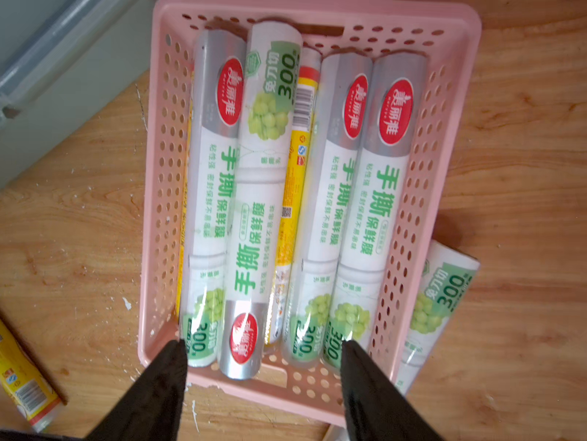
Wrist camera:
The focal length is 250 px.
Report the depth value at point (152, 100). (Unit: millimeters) 209 millimeters
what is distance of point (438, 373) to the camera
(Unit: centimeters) 32.2 centimeters
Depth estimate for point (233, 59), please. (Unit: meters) 0.205 meters
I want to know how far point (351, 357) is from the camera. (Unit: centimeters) 8.9 centimeters
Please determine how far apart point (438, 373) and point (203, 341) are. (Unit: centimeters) 28.2 centimeters
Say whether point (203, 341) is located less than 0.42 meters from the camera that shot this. yes
